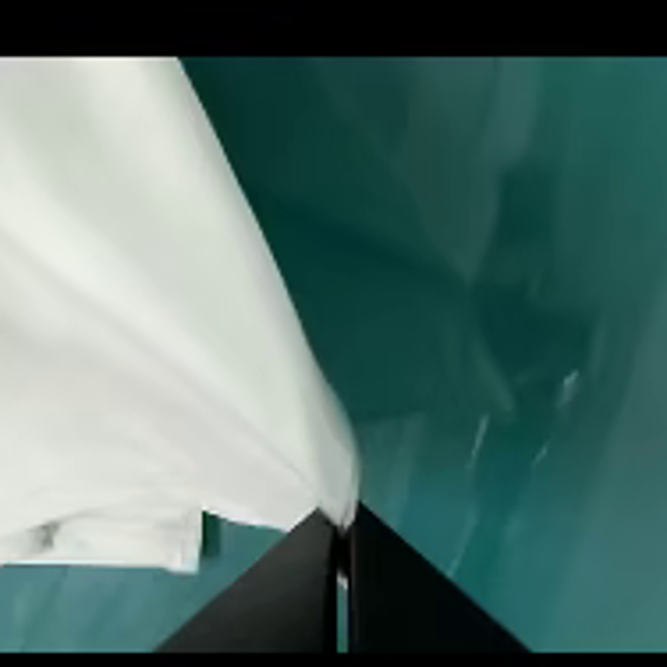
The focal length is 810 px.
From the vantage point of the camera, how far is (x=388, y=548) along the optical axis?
0.450ft

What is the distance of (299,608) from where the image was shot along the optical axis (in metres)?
0.114

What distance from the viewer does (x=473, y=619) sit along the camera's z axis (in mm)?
111

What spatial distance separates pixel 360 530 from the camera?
14.6cm

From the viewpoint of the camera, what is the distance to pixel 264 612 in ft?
0.368

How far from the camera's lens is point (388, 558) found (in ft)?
0.433

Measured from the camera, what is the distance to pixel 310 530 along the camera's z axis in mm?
147

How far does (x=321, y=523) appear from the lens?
15.0 centimetres
